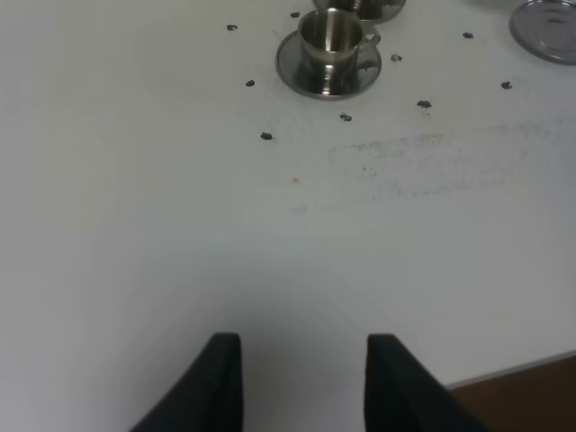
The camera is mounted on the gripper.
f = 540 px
| the point at (x=445, y=325) camera distance | 35.1 centimeters |
| the point at (x=293, y=353) distance to camera | 33.7 centimeters |
| distance camera to the point at (x=228, y=71) | 48.0 centimeters |
| depth reading for the point at (x=335, y=260) | 37.5 centimeters |
| viewer distance to the point at (x=31, y=238) | 37.5 centimeters |
